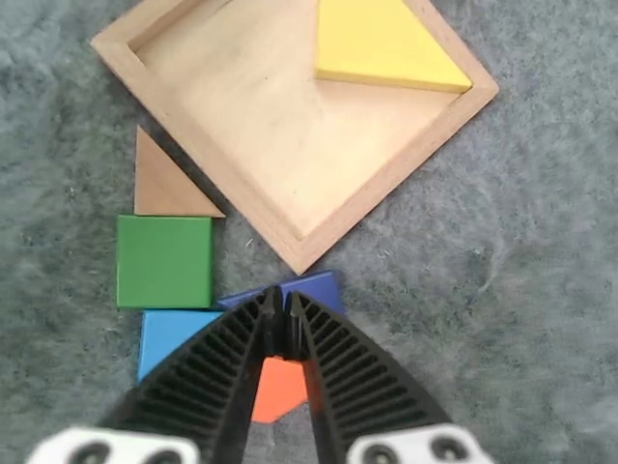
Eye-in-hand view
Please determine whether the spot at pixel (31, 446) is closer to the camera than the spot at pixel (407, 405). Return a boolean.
false
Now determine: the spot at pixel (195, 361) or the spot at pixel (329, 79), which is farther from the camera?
the spot at pixel (329, 79)
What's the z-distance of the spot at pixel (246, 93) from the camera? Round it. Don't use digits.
nineteen centimetres
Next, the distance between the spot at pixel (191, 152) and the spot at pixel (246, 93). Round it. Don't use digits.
four centimetres
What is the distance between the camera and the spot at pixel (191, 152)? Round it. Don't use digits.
eighteen centimetres
